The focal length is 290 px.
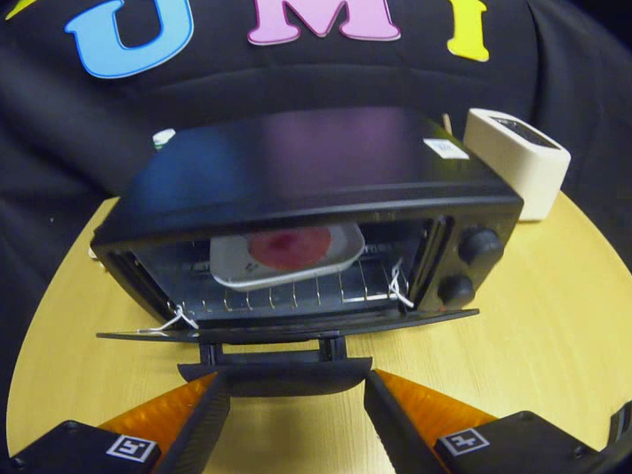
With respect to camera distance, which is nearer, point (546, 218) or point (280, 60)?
point (546, 218)

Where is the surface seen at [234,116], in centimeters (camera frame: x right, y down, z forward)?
(-18.8, -33.5, 62.3)

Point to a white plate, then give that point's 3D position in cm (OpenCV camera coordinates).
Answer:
(238,264), at (-7.3, 2.9, 26.8)

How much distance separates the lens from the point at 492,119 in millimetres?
400

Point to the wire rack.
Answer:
[290, 293]

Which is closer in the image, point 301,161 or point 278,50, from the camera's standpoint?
point 301,161

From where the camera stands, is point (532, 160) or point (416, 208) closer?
point (416, 208)

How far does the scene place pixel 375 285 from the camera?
10.33 inches

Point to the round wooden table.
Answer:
(548,346)

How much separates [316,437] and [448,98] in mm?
889

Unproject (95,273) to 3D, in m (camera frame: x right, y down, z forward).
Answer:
(-0.390, 0.066, 0.407)

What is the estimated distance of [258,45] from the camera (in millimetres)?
509

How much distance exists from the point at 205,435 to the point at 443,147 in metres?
0.25

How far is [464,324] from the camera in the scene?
287 mm

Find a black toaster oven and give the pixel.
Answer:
(308, 186)

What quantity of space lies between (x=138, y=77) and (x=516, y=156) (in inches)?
30.39

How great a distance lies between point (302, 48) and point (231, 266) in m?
0.60

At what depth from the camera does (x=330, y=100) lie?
2.101ft

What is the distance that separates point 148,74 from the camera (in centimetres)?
48.7

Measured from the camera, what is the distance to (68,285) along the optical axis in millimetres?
389

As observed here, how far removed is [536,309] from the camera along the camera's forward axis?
28.3cm
